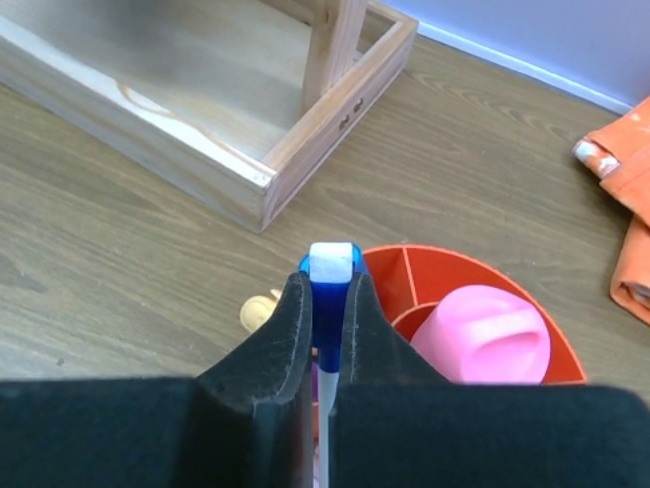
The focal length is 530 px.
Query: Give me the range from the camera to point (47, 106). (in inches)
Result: Roughly 15.3in
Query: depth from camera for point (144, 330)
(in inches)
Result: Roughly 12.4in
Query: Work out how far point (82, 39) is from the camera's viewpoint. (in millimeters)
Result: Roughly 433mm
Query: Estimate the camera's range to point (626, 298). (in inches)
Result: Roughly 14.8in
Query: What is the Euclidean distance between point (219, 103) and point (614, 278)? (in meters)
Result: Roughly 0.330m
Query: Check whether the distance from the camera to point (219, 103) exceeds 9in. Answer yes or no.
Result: Yes
